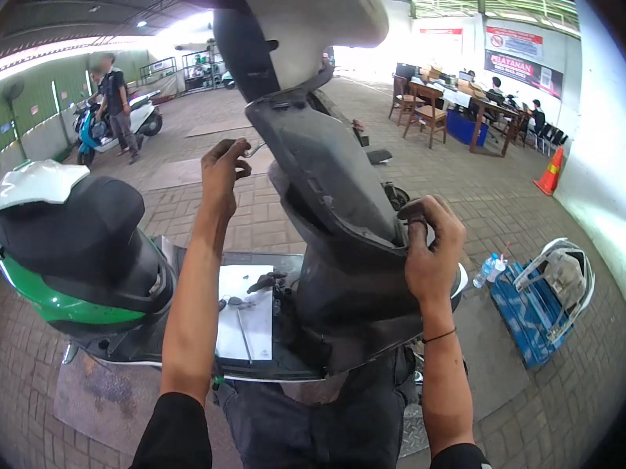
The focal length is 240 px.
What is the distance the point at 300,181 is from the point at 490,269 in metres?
1.313

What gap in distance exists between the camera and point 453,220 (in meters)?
0.232

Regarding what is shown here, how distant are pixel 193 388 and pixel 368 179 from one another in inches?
13.77

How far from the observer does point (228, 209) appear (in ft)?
1.144

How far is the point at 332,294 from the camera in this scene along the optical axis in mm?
457

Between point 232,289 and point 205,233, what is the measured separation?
1.128 feet

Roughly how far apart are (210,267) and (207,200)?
0.320 ft

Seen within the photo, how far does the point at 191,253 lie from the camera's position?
306mm

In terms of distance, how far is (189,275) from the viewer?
29.6 centimetres

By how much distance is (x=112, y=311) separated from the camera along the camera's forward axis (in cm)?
41.9

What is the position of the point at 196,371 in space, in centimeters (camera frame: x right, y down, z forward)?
(-15.3, 18.6, 25.8)

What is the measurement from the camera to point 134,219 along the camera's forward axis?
46.7cm

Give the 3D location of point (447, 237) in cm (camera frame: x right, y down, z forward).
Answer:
(14.3, 0.3, 22.8)

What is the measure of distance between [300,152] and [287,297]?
20.20 inches

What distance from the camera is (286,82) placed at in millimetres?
240

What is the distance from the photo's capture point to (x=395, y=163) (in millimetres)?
2181

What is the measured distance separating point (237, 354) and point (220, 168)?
411mm

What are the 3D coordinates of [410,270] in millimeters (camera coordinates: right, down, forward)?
(105, 39, 243)
